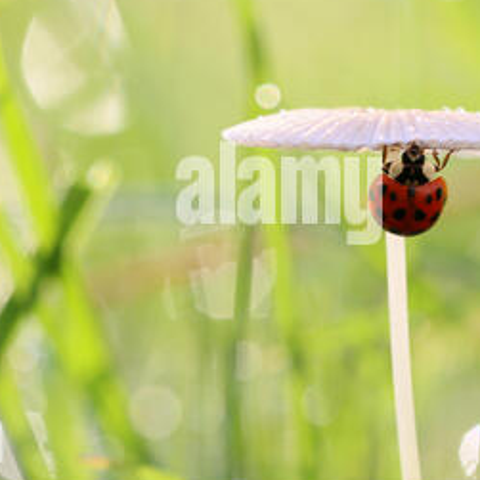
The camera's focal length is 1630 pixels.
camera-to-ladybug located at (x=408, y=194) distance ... 13.0 centimetres.
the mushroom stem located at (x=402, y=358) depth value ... 12.4 centimetres.
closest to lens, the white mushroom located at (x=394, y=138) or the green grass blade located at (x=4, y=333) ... The white mushroom.
